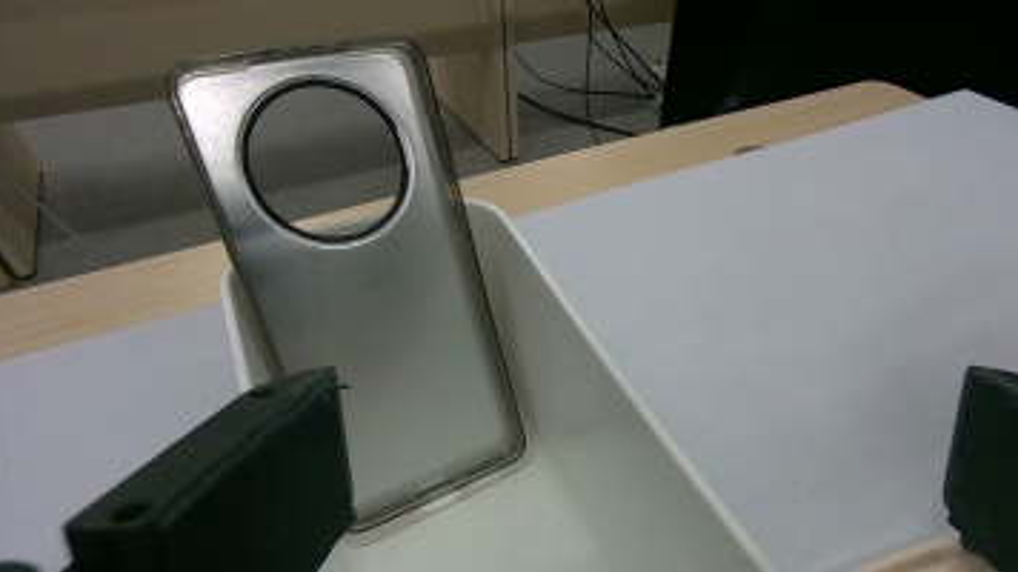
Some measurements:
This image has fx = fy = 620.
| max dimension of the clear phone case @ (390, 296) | 0.164m |
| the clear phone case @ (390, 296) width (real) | 0.077m |
